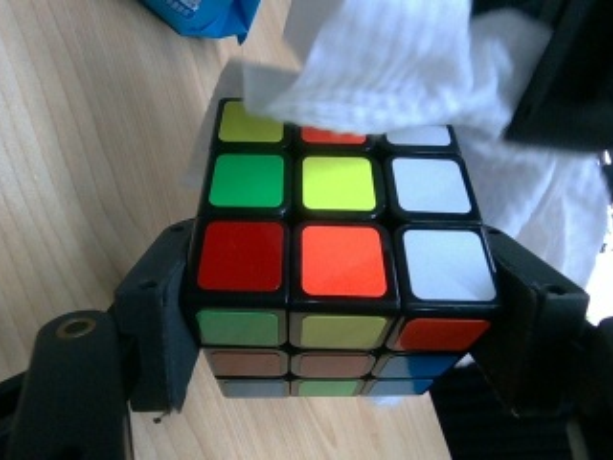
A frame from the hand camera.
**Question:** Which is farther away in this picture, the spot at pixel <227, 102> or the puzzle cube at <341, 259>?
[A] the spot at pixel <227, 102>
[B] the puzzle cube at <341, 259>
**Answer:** [A] the spot at pixel <227, 102>

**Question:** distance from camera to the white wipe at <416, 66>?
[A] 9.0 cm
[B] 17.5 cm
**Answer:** [A] 9.0 cm

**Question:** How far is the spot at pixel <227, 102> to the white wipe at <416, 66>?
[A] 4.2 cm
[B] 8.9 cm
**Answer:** [A] 4.2 cm

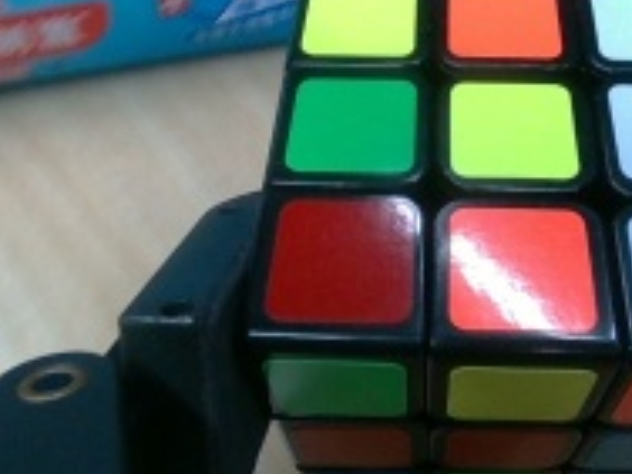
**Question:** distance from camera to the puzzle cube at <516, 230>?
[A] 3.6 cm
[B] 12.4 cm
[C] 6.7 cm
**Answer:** [C] 6.7 cm

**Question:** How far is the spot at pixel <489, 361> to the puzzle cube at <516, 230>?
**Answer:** 1.3 cm

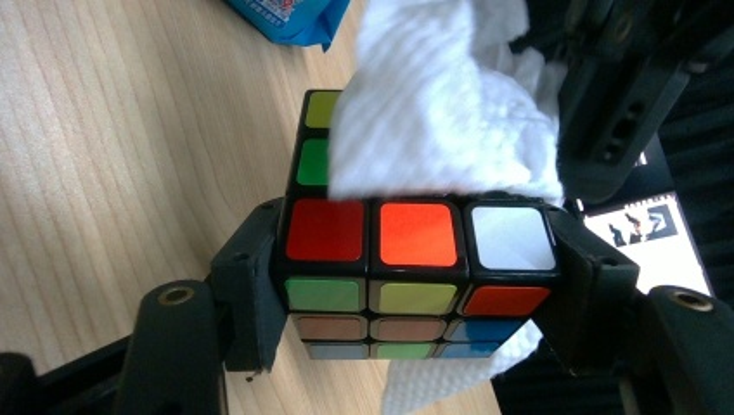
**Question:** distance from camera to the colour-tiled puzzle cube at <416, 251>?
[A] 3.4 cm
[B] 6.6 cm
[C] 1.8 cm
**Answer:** [B] 6.6 cm

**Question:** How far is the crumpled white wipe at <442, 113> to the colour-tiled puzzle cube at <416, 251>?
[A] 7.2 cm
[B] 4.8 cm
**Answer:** [B] 4.8 cm

